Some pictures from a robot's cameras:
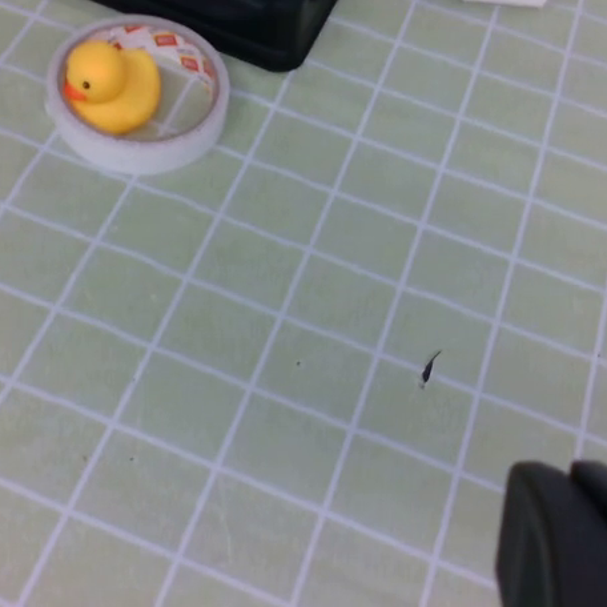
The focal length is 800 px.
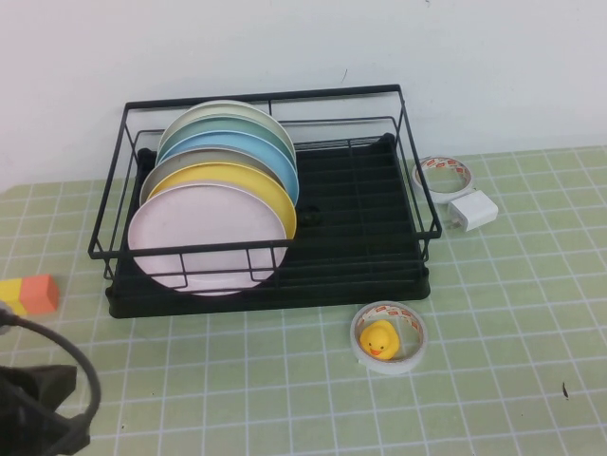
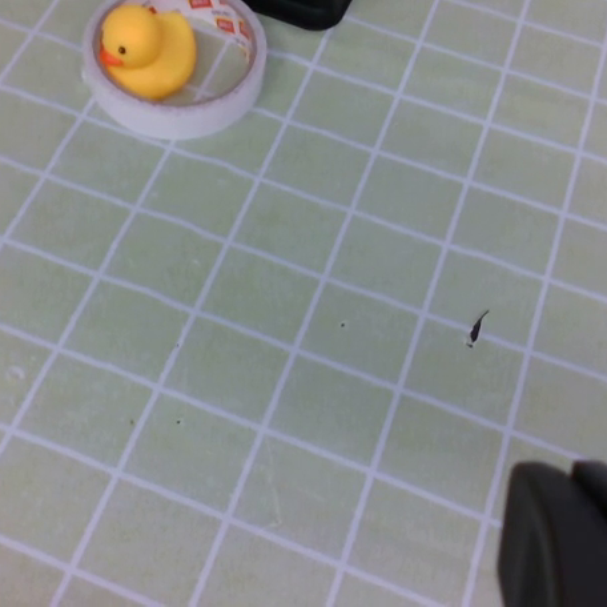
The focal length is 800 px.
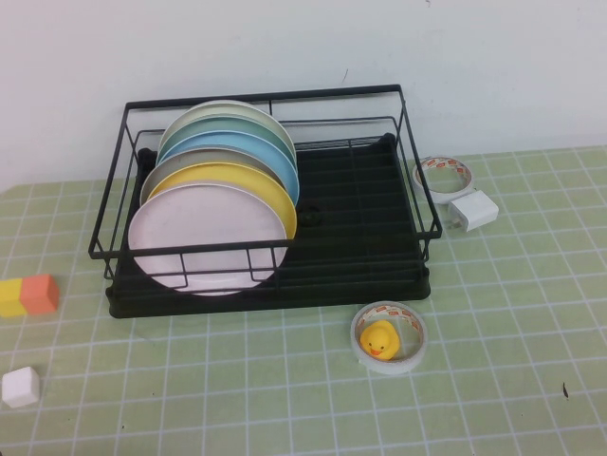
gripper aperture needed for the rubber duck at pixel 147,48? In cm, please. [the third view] 5.0
